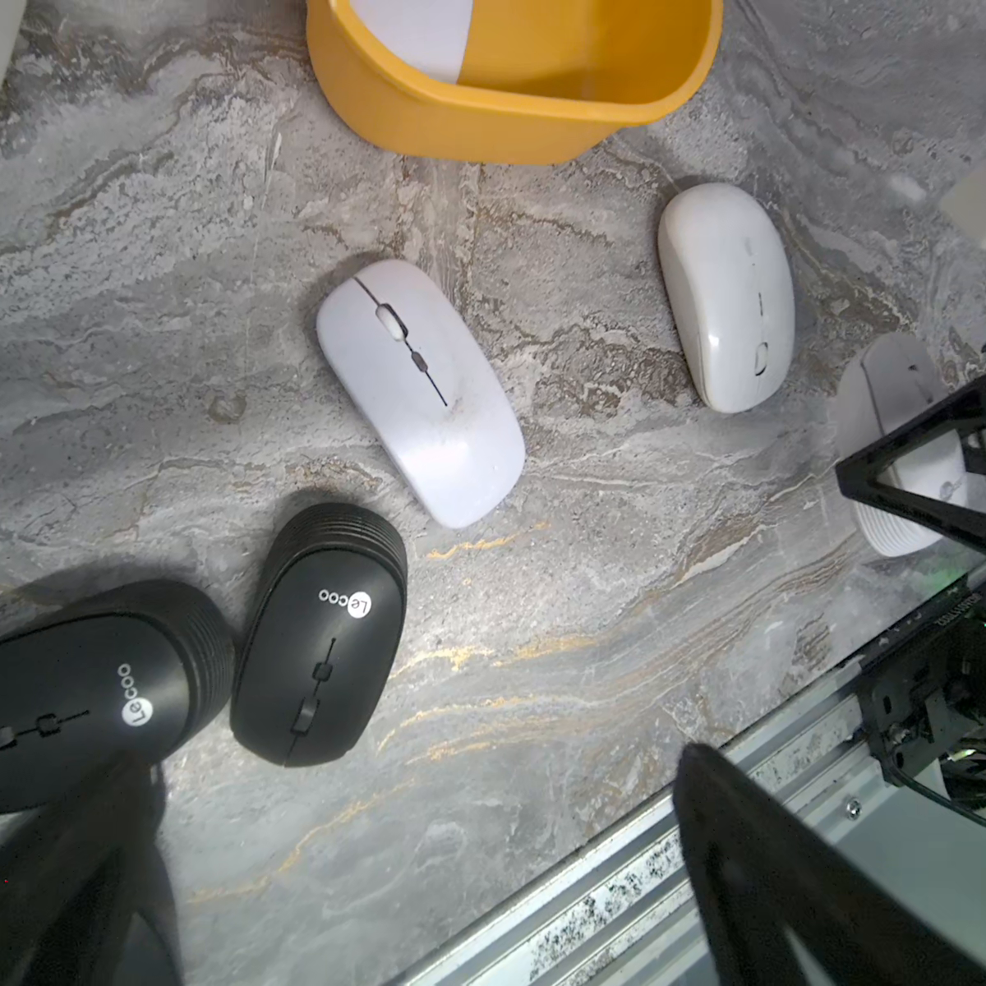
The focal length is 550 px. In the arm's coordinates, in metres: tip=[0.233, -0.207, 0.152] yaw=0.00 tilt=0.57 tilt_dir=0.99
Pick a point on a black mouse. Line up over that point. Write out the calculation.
Black mouse: at (322, 642)
Going straight down, the gripper lands at: (317, 621)
Error right in the image ≈ 0.002 m
Error up in the image ≈ -0.008 m
Image right, in the arm's axes = (cos(yaw), sin(yaw)) = (cos(0.00), sin(0.00)) = (1.000, 0.000)
Image up, in the arm's axes = (-sin(yaw), cos(yaw)) = (0.000, 1.000)
Move = error right · image right + error up · image up = 0.002 · (1.000, 0.000) + (-0.008) · (0.000, 1.000) = (0.002, -0.008) m
Goal = tip + move = (0.233, -0.207) + (0.002, -0.008) = (0.235, -0.215) m
Distance to move = √(0.002² + (-0.008)²) = 0.008 m
Lined up before moving (within 0.02 m)? 0.008 < 0.02, so yes
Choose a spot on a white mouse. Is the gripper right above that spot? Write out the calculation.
White mouse: at (404, 354)
Going straight down, the gripper lands at: (317, 621)
Error right in the image ≈ 0.035 m
Error up in the image ≈ 0.095 m
Image right, in the arm's axes = (cos(yaw), sin(yaw)) = (cos(0.00), sin(0.00)) = (1.000, 0.000)
Image up, in the arm's axes = (-sin(yaw), cos(yaw)) = (0.000, 1.000)
Move = error right · image right + error up · image up = 0.035 · (1.000, 0.000) + 0.095 · (0.000, 1.000) = (0.035, 0.095) m
Goal = tip + move = (0.233, -0.207) + (0.035, 0.095) = (0.268, -0.112) m
Distance to move = √(0.035² + 0.095²) = 0.101 m
Lined up (within 0.02 m)? 0.101 ≥ 0.02, so no
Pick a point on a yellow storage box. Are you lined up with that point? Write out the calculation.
Yellow storage box: at (573, 70)
Going straight down, the gripper lands at: (317, 621)
Error right in the image ≈ 0.129 m
Error up in the image ≈ 0.233 m
Image right, in the arm's axes = (cos(yaw), sin(yaw)) = (cos(0.00), sin(0.00)) = (1.000, 0.000)
Image up, in the arm's axes = (-sin(yaw), cos(yaw)) = (0.000, 1.000)
Move = error right · image right + error up · image up = 0.129 · (1.000, 0.000) + 0.233 · (0.000, 1.000) = (0.129, 0.233) m
Goal = tip + move = (0.233, -0.207) + (0.129, 0.233) = (0.362, 0.026) m
Distance to move = √(0.129² + 0.233²) = 0.266 m
Lined up (within 0.02 m)? 0.266 ≥ 0.02, so no
